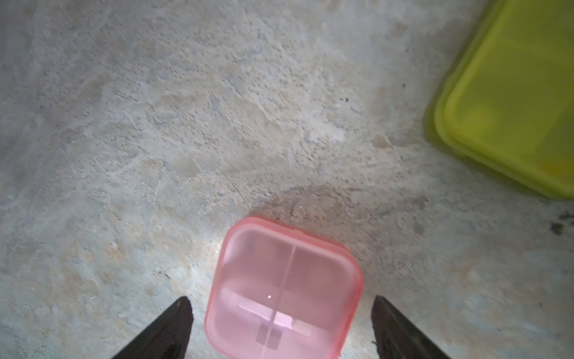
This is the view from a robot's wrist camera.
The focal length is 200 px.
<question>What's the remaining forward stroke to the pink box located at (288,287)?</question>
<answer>0.8 inches</answer>
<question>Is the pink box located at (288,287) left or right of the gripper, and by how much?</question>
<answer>right 0.2 inches</answer>
